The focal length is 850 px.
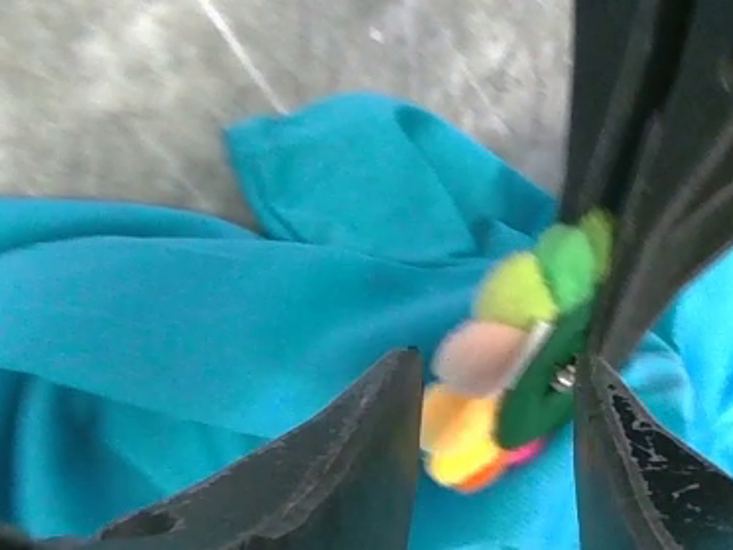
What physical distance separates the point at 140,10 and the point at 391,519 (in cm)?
21.9

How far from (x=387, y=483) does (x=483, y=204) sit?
208 millimetres

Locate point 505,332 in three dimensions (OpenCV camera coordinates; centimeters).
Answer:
(2.7, 1.1, 16.0)

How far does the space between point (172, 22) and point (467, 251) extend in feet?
0.396

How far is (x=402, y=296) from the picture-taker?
25.8 cm

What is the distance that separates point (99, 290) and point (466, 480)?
10.6 centimetres

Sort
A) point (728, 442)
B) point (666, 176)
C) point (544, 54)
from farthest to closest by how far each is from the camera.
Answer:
point (544, 54), point (728, 442), point (666, 176)

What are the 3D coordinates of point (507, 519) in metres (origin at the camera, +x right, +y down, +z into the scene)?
(0.036, 0.062, 0.212)

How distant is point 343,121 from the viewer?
29.0 cm

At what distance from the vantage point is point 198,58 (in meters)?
0.291

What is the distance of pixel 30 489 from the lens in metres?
0.219

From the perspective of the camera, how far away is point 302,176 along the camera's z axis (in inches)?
11.13

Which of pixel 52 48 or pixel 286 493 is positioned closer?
pixel 286 493

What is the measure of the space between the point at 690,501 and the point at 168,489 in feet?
0.624

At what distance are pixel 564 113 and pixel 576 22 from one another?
189mm

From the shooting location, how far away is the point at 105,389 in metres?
0.218

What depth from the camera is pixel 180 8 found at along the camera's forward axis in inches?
11.47

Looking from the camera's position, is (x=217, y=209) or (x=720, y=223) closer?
(x=720, y=223)

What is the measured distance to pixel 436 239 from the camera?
291 mm

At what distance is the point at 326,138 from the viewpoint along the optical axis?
0.287 meters

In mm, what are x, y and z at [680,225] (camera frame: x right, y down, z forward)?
(66, -10, 171)

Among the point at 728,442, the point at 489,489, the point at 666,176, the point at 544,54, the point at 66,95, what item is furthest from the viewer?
the point at 544,54

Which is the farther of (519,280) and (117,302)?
(117,302)
